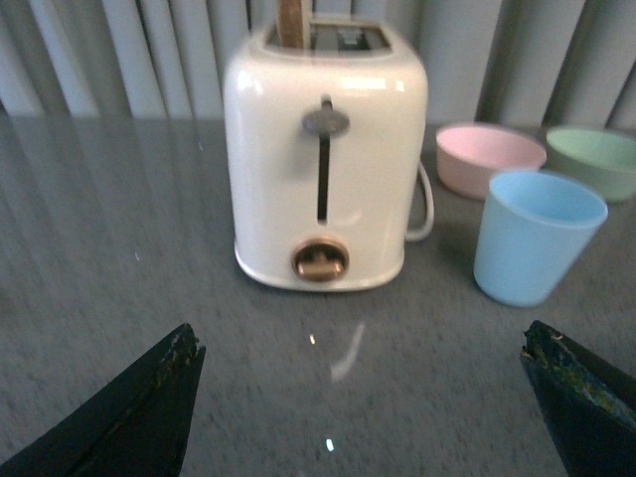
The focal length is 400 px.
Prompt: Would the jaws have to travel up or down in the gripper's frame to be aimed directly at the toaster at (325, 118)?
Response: up

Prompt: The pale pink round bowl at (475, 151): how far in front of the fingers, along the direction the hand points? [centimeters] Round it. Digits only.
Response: 40

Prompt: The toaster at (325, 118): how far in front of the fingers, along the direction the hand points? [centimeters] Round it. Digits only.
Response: 12

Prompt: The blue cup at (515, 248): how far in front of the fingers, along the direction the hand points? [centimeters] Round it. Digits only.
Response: 15

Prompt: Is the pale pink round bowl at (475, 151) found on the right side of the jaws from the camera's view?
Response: yes

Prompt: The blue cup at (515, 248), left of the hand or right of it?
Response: right

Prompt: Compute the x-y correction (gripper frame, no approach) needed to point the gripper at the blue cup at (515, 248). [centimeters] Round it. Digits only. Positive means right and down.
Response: (12, 7)

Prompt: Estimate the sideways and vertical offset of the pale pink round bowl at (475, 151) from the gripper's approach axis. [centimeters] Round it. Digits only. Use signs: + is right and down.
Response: (19, 7)

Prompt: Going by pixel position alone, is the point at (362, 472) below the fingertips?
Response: yes

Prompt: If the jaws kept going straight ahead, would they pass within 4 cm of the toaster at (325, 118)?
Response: yes

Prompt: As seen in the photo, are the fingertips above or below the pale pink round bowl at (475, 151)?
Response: below

